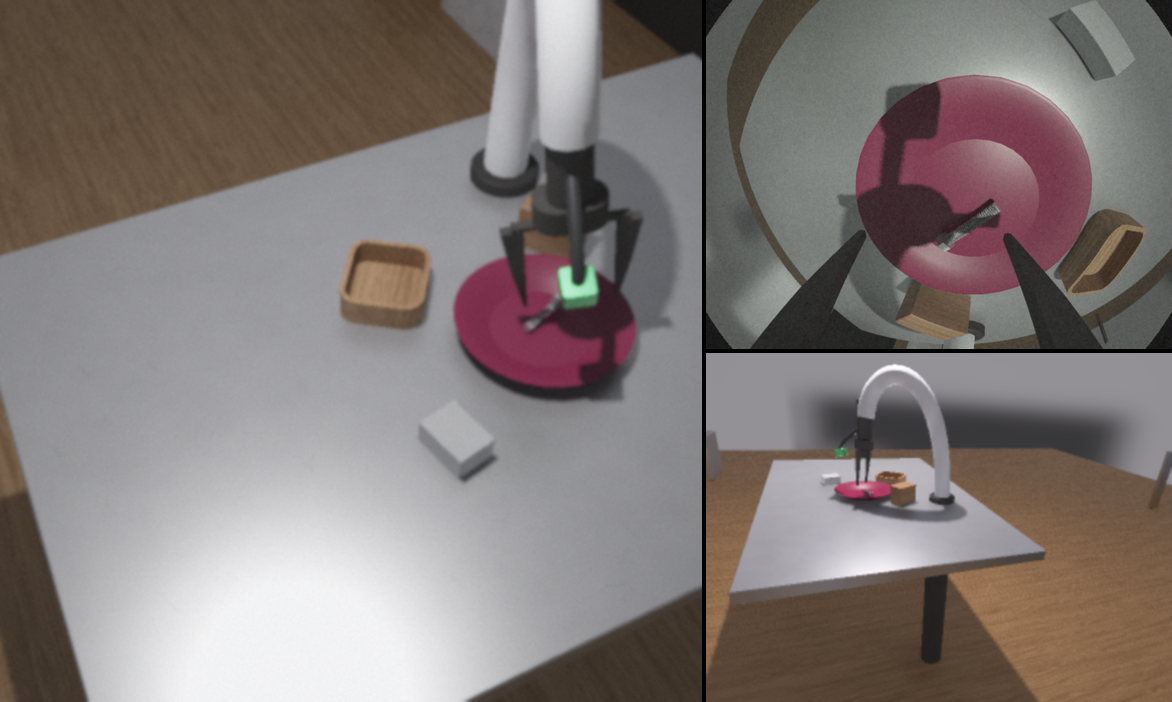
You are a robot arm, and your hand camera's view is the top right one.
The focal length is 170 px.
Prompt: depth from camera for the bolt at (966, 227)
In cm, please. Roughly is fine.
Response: 13 cm

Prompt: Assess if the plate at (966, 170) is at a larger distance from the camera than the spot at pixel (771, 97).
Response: no

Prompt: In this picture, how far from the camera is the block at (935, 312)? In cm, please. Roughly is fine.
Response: 14 cm

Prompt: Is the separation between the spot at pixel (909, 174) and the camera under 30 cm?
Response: yes

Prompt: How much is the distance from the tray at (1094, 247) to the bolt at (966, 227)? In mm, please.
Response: 136 mm

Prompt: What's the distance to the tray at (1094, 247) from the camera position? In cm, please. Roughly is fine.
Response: 10 cm

